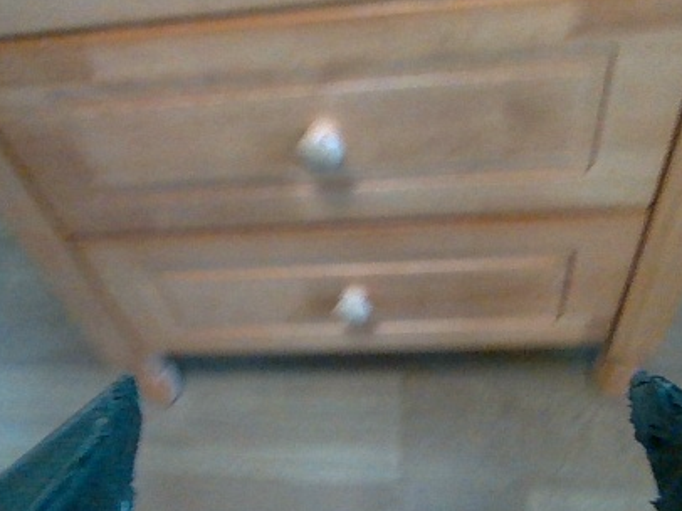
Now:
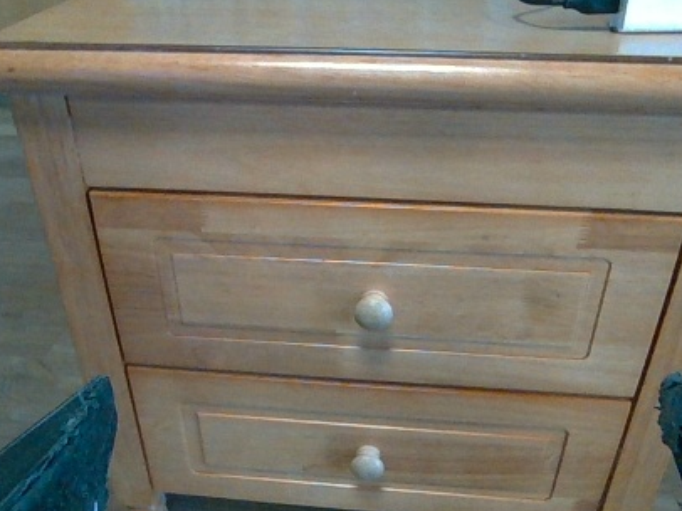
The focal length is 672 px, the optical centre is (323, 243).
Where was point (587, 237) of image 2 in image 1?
[580, 21]
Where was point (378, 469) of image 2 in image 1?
[365, 313]
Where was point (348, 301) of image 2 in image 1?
[290, 140]
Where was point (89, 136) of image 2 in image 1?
out of view
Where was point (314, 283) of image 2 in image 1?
[246, 122]
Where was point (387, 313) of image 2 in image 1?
[335, 149]
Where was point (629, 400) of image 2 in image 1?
[644, 210]
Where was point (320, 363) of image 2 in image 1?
[276, 211]
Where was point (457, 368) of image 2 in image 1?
[436, 199]
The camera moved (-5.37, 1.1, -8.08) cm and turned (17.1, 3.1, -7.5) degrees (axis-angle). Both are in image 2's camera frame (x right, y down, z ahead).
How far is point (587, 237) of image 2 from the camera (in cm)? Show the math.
Match in image 1: (580, 21)
Lens distortion: small
Without the rotation = (580, 21) rotated by (-17.1, -3.1, 7.5) degrees = (541, 261)
Parallax in x = 541 − 587 = -46 px
Pixels from centre = 541 − 323 = 218 px
Depth = (focal length × move right − pixels from centre × move ahead) / parallax = (672 × (-5.37) − 218 × (-8.08)) / (-46) = (-3608.64 − (-1761.44)) / (-46) = -1847.2 / (-46) = 40.2 cm
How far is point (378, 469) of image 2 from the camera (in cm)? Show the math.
Match in image 1: (365, 313)
Lens distortion: small
Without the rotation = (365, 313) rotated by (-17.1, -3.1, 7.5) degrees = (306, 531)
Parallax in x = 306 − 378 = -72 px
Pixels from centre = 306 − 323 = -17 px
Depth = (focal length × move right − pixels from centre × move ahead) / parallax = (672 × (-5.37) − (-17) × (-8.08)) / (-72) = (-3608.64 − 137.36) / (-72) = -3746 / (-72) = 52.0 cm
